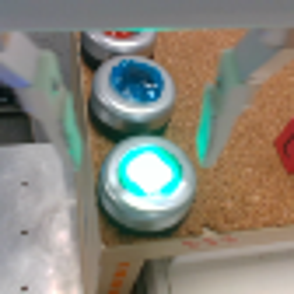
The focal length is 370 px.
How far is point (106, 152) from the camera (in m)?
0.296
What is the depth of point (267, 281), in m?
0.366
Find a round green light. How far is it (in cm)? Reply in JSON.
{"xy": [145, 176], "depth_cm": 24.6}
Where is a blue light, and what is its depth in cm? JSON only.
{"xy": [131, 89], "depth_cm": 28.7}
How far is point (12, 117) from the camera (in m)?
1.821
